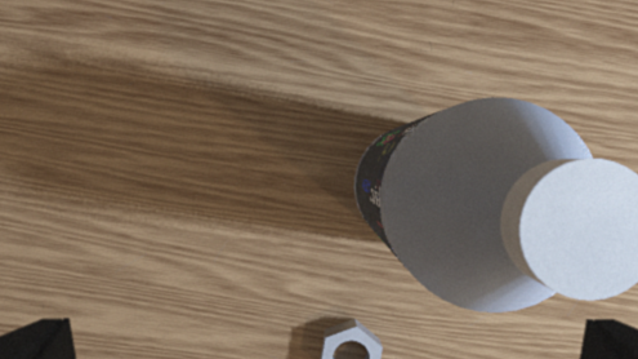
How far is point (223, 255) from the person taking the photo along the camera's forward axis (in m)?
0.345

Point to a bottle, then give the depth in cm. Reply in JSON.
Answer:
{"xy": [544, 213], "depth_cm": 12.7}

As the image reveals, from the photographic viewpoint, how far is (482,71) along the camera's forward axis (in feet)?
1.127

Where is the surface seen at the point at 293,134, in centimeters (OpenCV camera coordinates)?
(-1.5, -2.6, 34.3)

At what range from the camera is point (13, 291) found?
34.4cm

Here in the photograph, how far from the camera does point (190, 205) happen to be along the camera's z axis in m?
0.344

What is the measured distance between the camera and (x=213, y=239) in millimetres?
345

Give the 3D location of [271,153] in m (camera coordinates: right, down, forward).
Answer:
(-0.028, -0.015, 0.344)

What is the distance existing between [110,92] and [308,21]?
0.396ft

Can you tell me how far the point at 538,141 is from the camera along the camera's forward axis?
163 millimetres

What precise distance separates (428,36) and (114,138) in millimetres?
189

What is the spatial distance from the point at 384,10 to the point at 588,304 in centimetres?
20.6

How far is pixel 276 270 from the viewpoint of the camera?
34.6 centimetres

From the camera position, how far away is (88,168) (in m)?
0.343
